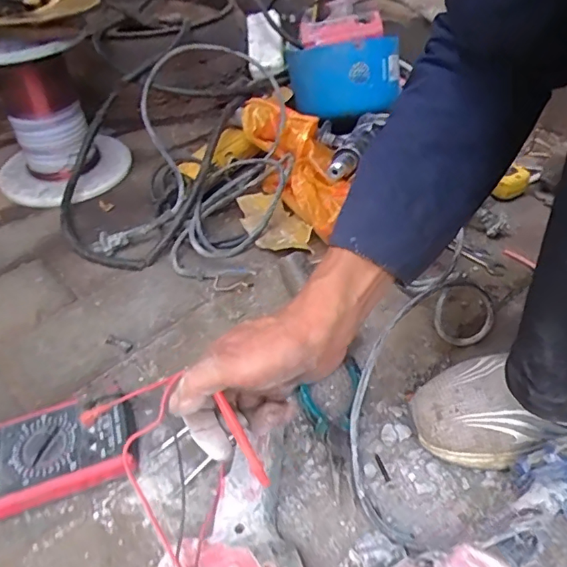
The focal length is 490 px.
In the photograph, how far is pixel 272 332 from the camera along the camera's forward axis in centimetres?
32.1

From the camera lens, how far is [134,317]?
606 millimetres

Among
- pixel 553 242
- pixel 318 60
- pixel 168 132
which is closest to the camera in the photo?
pixel 553 242

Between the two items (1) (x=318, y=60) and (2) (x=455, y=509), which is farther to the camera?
(1) (x=318, y=60)

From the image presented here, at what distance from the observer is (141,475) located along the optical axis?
1.534 ft

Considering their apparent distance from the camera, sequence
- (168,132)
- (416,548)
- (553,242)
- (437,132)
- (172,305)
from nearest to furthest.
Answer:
(553,242) → (437,132) → (416,548) → (172,305) → (168,132)

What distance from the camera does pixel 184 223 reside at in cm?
70.1

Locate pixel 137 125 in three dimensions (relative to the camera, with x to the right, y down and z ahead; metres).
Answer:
(-0.305, -0.330, 1.014)

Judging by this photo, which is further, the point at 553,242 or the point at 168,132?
the point at 168,132

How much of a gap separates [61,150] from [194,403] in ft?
2.158

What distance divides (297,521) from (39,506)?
23.6 centimetres

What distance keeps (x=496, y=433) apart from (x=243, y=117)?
589 mm

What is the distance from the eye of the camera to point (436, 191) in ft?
1.105

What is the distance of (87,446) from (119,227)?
40.5 centimetres

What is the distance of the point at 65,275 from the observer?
0.687 m

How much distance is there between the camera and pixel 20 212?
822 millimetres

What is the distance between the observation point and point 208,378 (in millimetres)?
318

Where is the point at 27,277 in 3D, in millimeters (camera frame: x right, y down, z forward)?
(-361, -8, 685)

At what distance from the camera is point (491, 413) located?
1.427 feet

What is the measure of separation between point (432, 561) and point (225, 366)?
0.191m

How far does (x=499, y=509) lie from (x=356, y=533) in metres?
0.132

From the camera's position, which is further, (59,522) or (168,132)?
(168,132)

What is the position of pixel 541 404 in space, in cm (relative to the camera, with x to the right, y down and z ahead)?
(19.3, 9.1, 36.4)
